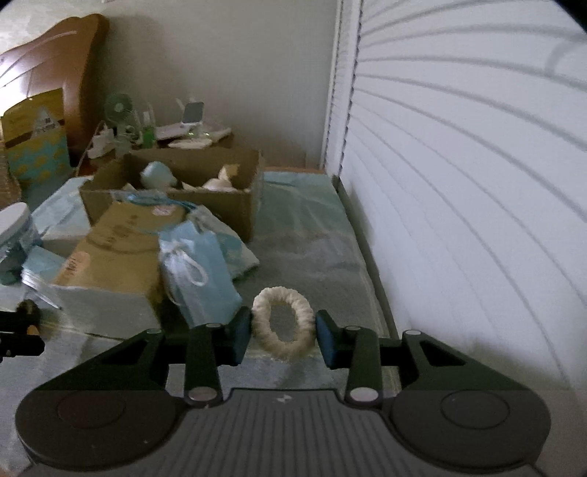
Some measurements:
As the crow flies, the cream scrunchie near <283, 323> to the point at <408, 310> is 4 in.
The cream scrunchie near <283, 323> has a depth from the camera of 9 in.
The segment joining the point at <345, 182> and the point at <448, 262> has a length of 13 in.
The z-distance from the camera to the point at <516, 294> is 4 in.
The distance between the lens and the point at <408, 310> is 8 in.
